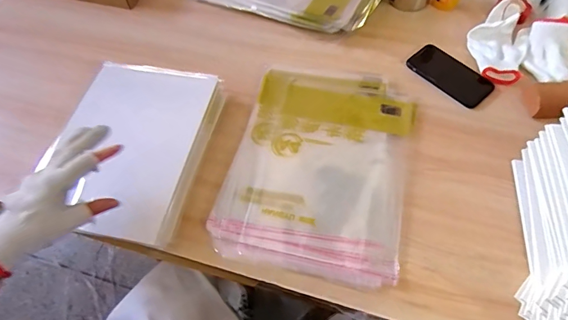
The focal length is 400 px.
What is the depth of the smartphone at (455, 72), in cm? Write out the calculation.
Edges: (416, 52), (484, 99)
Actual size across the line of sight: about 15.4 cm
Size in the image = sqrt((484 - 416)^2 + (99 - 52)^2) = 83 px
Distance = focal length * actual size / size in the image = 400 * 15.4 / 83 = 74.2 cm
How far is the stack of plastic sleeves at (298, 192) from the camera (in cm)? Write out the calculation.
Edges: (320, 75), (300, 272)
Actual size across the line of sight: about 31.6 cm
Size in the image = sqrt((320 - 300)^2 + (272 - 75)^2) = 198 px
Distance = focal length * actual size / size in the image = 400 * 31.6 / 198 = 63.8 cm
